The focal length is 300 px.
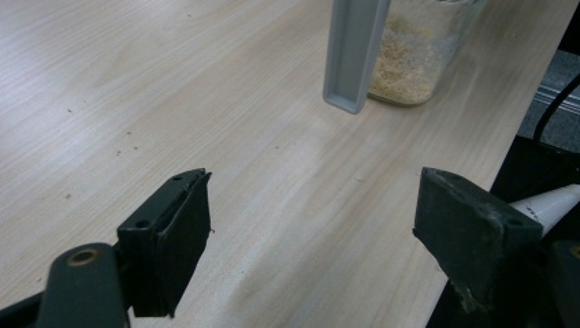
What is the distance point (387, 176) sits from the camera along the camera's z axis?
15.8 cm

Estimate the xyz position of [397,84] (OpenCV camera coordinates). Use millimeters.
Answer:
(62, -47, 172)

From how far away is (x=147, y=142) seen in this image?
179mm

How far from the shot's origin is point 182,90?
20.3cm

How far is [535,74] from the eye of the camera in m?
0.20

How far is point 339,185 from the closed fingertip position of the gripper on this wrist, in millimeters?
46

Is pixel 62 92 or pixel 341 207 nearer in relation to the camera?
pixel 341 207

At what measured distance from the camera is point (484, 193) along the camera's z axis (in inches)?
3.11

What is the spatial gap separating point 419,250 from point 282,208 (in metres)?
0.07

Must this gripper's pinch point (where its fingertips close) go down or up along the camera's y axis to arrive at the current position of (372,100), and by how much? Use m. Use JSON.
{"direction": "up", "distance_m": 0.049}

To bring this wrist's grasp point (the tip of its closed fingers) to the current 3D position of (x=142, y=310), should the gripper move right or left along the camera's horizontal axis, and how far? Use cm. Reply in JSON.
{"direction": "left", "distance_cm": 4.3}

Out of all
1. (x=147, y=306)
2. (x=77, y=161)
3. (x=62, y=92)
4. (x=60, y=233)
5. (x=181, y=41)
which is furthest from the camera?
(x=181, y=41)

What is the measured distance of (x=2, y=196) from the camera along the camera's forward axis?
0.528 ft

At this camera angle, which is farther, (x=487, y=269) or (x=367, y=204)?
(x=367, y=204)

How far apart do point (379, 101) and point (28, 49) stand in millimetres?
278

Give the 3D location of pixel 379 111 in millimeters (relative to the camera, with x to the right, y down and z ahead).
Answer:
(56, -33, 185)

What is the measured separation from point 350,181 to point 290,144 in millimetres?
41

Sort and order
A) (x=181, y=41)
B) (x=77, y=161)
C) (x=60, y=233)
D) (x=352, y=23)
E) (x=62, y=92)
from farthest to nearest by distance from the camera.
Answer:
(x=181, y=41) → (x=62, y=92) → (x=77, y=161) → (x=60, y=233) → (x=352, y=23)

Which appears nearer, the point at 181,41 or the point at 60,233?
the point at 60,233

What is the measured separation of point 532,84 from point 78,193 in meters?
0.29

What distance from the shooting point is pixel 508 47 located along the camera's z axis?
8.55 inches

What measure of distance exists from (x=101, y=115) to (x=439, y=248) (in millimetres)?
206

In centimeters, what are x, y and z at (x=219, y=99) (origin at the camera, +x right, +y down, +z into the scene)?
(-4.7, -4.3, 19.7)

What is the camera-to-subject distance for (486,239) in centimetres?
7.0

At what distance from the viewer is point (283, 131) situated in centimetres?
17.9

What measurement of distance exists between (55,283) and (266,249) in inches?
3.63

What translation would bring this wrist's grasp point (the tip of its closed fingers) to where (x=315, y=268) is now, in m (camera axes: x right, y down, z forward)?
(0.002, 0.039, 0.019)
